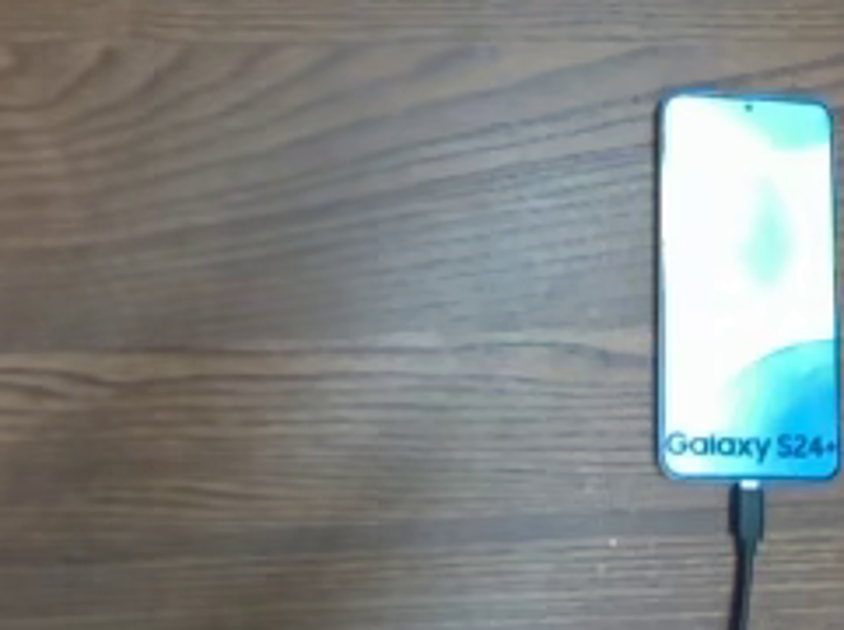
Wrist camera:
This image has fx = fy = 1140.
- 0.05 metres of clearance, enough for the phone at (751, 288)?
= No.
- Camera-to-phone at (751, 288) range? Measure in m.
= 0.464
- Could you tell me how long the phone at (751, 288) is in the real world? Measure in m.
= 0.156
